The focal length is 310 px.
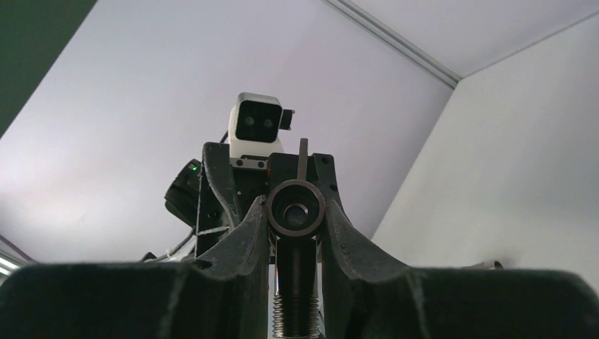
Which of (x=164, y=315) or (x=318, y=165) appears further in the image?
(x=318, y=165)

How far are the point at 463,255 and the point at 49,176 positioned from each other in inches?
36.87

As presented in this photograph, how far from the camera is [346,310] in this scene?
0.07 metres

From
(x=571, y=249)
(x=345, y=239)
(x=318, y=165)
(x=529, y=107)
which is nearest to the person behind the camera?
(x=345, y=239)

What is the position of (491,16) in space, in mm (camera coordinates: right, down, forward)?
(402, -325, 638)

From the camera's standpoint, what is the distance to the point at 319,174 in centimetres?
27.3

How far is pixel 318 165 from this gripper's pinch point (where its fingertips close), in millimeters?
133

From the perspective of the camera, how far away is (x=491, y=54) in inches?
28.64

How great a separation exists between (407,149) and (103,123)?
824mm

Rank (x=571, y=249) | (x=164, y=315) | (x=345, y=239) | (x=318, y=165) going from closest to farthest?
(x=164, y=315), (x=345, y=239), (x=318, y=165), (x=571, y=249)

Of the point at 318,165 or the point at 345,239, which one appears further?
the point at 318,165

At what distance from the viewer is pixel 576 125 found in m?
0.41

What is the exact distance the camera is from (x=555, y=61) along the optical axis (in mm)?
526

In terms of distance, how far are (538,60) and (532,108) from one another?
132mm

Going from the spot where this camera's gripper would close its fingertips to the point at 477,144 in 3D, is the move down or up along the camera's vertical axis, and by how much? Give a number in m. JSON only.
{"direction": "up", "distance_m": 0.067}

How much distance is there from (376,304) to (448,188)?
0.63m

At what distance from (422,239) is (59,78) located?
37.12 inches

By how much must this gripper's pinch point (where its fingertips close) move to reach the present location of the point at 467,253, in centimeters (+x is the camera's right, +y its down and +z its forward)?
(25.6, 11.1, 31.5)

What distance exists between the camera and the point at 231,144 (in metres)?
0.30

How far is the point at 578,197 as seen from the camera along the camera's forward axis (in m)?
0.35

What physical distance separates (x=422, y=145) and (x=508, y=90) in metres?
0.31

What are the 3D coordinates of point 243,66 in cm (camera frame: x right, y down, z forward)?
(-16.0, -28.2, 82.7)

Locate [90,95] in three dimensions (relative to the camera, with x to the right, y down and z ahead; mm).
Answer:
(-541, -190, 772)

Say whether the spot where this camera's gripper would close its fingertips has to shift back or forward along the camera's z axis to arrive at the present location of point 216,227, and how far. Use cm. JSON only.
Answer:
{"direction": "forward", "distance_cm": 8.3}

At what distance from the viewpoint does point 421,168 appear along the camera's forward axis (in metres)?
0.77

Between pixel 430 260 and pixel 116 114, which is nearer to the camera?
pixel 430 260

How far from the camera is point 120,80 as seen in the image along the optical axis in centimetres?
78.3
